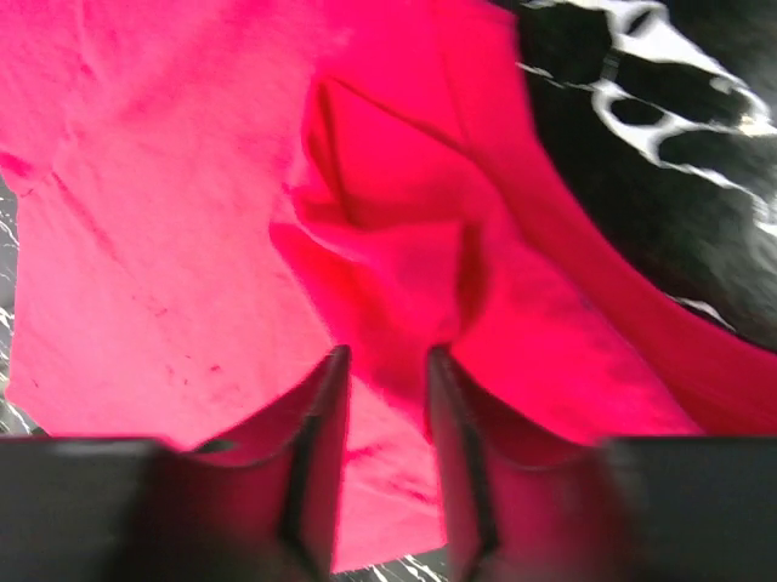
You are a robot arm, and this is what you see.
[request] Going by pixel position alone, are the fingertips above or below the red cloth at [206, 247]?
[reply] Below.
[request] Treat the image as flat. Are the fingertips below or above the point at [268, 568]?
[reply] Above.
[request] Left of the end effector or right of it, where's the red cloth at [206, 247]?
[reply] Left.
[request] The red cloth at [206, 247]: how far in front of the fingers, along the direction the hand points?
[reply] About 8.2 centimeters.
